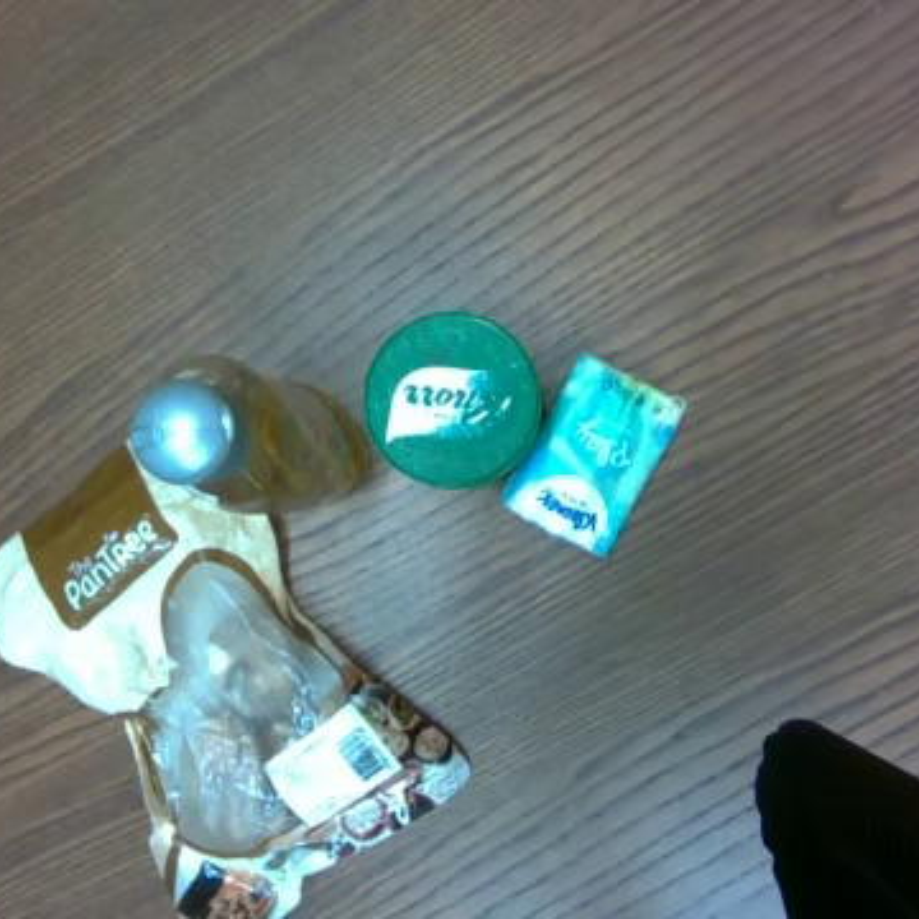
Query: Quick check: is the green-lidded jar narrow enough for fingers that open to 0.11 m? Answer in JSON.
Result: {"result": true}
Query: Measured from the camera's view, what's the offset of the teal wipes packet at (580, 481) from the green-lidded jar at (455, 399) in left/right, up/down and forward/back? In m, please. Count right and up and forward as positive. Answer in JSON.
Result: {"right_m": 0.059, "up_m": -0.031, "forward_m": 0.052}
